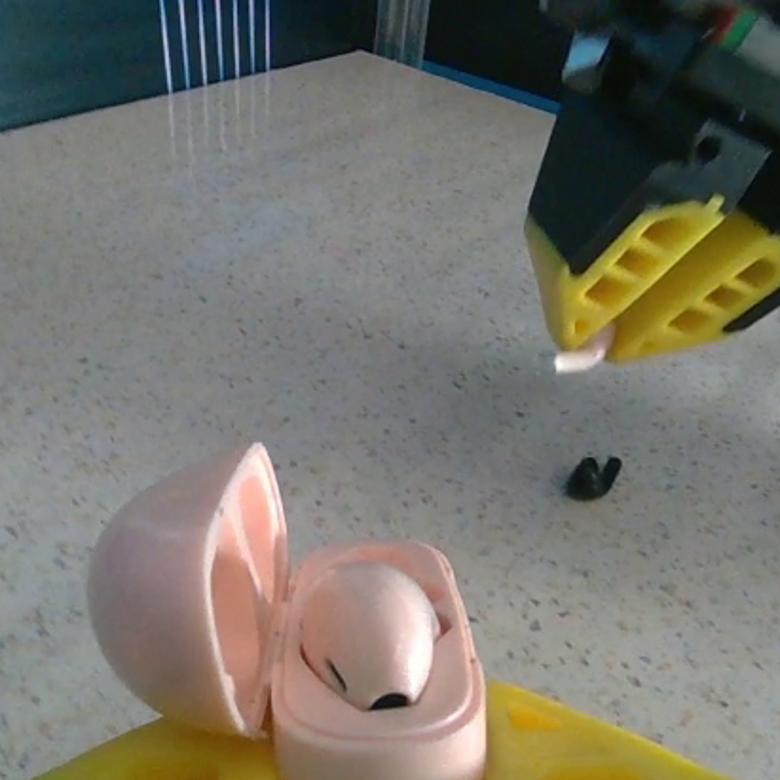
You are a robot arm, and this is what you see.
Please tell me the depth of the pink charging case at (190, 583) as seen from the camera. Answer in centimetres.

6.1 cm.

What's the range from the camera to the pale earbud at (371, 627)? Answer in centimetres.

Its depth is about 6.8 cm.

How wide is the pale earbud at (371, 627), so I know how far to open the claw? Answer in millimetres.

I'd estimate 13 mm.

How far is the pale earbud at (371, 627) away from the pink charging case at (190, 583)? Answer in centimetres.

Best guess: 1.7 cm.

